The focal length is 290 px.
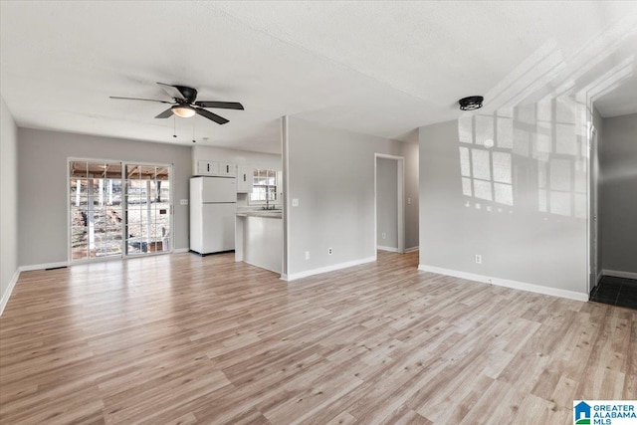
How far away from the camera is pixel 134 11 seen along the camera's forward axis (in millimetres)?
1970

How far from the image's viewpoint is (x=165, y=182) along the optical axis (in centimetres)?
686

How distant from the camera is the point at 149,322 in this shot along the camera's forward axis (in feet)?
9.82

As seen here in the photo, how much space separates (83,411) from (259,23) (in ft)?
8.97

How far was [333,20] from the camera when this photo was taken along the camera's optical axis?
2086mm

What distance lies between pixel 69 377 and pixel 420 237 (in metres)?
4.69

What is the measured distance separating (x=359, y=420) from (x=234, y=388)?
0.83m

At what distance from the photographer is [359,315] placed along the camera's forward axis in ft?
10.3

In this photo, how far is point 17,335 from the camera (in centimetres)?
272

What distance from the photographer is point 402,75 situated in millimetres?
3016

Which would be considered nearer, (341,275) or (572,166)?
(572,166)

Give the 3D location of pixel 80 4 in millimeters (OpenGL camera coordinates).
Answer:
(-1539, 1343, -1897)

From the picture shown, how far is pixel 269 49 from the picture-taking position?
2473 mm

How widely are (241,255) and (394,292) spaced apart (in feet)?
10.9

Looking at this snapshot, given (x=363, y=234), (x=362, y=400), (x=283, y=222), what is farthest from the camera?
(x=363, y=234)

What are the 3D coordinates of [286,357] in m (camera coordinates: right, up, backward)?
(-0.25, -1.14, -2.31)

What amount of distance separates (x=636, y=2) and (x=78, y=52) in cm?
415

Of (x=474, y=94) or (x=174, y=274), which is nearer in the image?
(x=474, y=94)

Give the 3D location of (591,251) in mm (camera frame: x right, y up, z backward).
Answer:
(3518, -500, -3785)

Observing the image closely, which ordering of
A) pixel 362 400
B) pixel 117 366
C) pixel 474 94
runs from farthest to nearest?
pixel 474 94 > pixel 117 366 > pixel 362 400

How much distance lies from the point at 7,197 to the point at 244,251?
3510 millimetres

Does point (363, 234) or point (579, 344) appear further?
point (363, 234)

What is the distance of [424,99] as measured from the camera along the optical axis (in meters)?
3.67
